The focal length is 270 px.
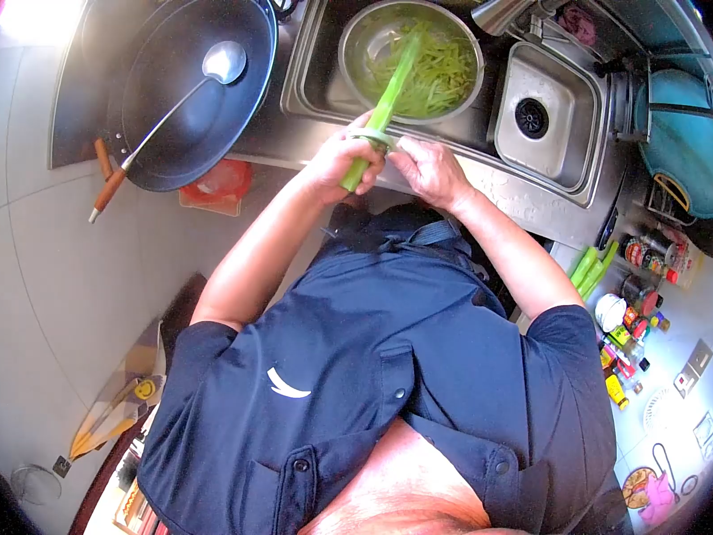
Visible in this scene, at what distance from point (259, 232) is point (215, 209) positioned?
46.6cm

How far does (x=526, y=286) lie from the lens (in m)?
0.323

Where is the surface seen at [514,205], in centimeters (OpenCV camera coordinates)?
(33.3, -12.5, 49.7)

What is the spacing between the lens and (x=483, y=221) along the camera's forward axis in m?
0.347

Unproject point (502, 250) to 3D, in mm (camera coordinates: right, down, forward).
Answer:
(203, -21, 340)

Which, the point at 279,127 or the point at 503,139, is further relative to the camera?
the point at 503,139

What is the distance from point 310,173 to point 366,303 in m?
0.176

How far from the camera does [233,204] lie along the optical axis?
0.691m

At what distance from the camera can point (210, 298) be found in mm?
322

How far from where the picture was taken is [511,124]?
54.5 cm

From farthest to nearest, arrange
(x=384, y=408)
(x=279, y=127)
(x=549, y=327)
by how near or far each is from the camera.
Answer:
1. (x=279, y=127)
2. (x=549, y=327)
3. (x=384, y=408)

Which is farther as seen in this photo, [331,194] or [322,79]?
[322,79]

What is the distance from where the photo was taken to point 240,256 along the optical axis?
32.7 centimetres

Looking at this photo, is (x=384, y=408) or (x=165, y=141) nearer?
(x=384, y=408)

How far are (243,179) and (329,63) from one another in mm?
378

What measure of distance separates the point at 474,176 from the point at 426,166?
199mm

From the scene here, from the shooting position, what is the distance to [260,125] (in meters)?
0.458

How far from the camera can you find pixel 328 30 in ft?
1.723

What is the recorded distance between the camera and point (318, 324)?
0.801 feet

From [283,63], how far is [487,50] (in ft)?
1.574

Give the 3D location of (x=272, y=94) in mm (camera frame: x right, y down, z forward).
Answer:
(-164, -335, 439)

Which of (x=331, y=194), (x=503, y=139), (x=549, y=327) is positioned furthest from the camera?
(x=503, y=139)

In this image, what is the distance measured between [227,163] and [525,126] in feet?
2.505
